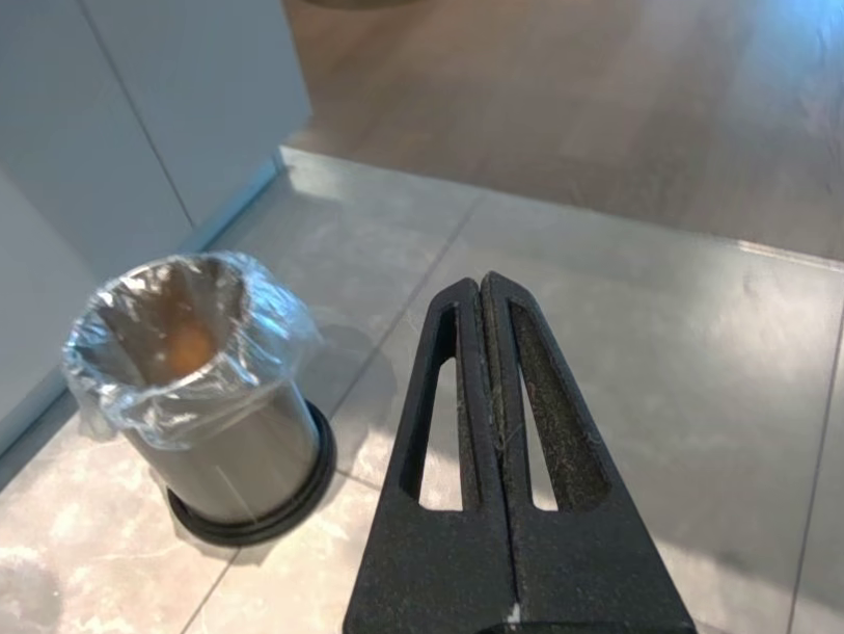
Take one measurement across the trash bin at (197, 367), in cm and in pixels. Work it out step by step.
Physical size ~ 35.8 cm
Endpoints: (112, 280), (321, 495)
Size in the image = sqrt((321 - 112)**2 + (495 - 280)**2) = 300 px
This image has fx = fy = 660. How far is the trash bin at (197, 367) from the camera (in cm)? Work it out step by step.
Depth = focal length * physical size / size in the image = 660 * 35.8 / 300 = 78.8 cm
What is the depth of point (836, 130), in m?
1.174
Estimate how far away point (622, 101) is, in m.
1.314
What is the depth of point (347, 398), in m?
0.943
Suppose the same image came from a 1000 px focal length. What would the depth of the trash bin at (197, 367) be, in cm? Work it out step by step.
Depth = focal length * physical size / size in the image = 1000 * 35.8 / 300 = 119.3 cm
